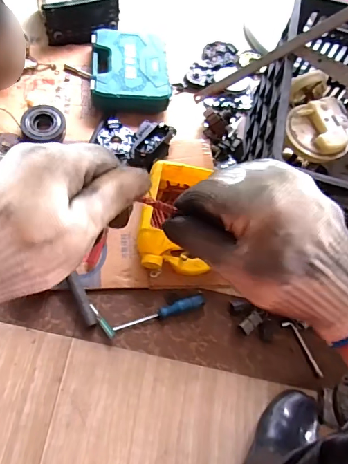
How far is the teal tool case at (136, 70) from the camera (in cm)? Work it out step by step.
Edge pixels: (131, 32), (131, 111)
Real size parallel to the image plane ~ 20.9 cm
Size in the image = 111 - 32 = 79 px
Focal length ~ 400 px
Distance from the camera = focal length * real size / size in the image = 400 * 20.9 / 79 = 105.8 cm
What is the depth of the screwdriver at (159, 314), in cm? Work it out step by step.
Edge pixels: (112, 328), (204, 299)
Real size parallel to the image plane ~ 19.0 cm
Size in the image = sqrt((204 - 112)**2 + (328 - 299)**2) = 96 px
Distance from the camera = focal length * real size / size in the image = 400 * 19.0 / 96 = 79.2 cm
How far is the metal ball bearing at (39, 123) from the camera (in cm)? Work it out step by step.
Edge pixels: (19, 124), (65, 124)
Real size parallel to the image plane ~ 11.1 cm
Size in the image = 65 - 19 = 46 px
Distance from the camera = focal length * real size / size in the image = 400 * 11.1 / 46 = 96.5 cm
